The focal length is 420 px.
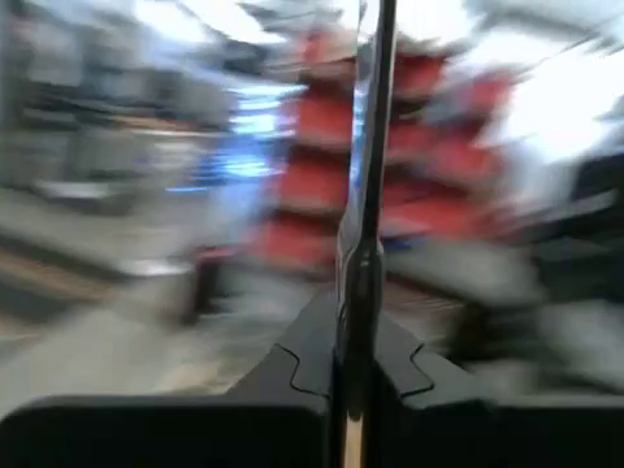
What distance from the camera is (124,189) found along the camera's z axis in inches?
140.03

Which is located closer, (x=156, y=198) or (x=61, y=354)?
(x=61, y=354)

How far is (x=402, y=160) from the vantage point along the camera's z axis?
2087 millimetres

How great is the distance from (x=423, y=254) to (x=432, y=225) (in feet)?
3.790

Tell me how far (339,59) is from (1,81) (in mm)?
2809

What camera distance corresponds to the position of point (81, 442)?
35 millimetres

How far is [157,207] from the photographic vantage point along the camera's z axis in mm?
2883

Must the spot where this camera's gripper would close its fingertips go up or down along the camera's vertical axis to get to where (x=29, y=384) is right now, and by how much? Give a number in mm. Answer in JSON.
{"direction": "down", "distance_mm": 557}

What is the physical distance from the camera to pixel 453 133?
6.768 feet

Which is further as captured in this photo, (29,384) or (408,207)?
(408,207)

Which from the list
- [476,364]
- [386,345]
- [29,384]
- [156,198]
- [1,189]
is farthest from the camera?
[1,189]

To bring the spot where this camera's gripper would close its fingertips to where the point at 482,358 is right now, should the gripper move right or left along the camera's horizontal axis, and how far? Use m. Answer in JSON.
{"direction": "right", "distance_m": 0.338}

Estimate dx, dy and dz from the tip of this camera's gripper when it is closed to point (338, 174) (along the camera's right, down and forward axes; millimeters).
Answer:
(125, -316, 2010)

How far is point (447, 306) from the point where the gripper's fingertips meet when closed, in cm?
80.0

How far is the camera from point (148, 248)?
9.577 feet

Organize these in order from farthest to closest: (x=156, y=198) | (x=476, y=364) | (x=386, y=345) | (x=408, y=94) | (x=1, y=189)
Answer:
(x=1, y=189), (x=156, y=198), (x=408, y=94), (x=476, y=364), (x=386, y=345)

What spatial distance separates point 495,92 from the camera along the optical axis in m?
2.036

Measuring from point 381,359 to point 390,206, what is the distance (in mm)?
2094

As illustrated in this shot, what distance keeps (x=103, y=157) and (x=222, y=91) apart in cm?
115.5

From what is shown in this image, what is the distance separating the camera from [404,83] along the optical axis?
79.42 inches

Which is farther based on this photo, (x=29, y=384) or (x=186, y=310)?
(x=186, y=310)

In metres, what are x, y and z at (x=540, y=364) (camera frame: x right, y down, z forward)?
(0.449, 0.258, 0.830)

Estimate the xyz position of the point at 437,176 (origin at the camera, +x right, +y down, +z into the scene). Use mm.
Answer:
(619, -286, 2095)

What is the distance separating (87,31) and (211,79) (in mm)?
1028

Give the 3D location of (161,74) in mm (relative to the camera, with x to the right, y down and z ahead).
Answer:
(-1241, -1316, 3452)

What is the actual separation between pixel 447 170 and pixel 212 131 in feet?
6.966

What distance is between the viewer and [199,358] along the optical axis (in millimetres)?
2050
